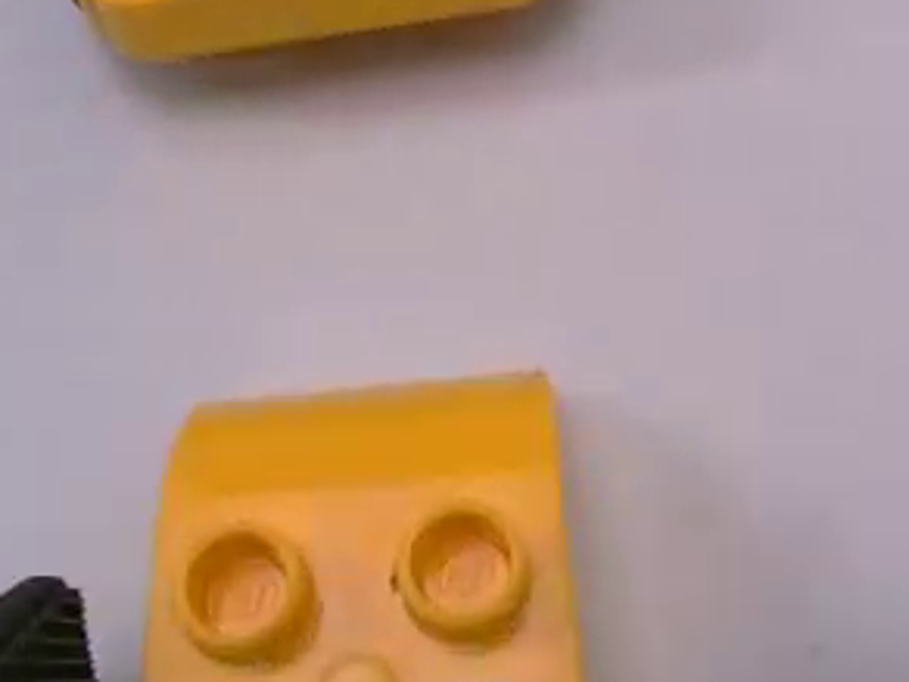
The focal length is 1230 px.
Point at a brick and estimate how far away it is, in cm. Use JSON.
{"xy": [359, 677], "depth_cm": 8.4}
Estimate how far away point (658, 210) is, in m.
0.132
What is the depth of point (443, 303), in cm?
12.7
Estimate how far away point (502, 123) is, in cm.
14.0
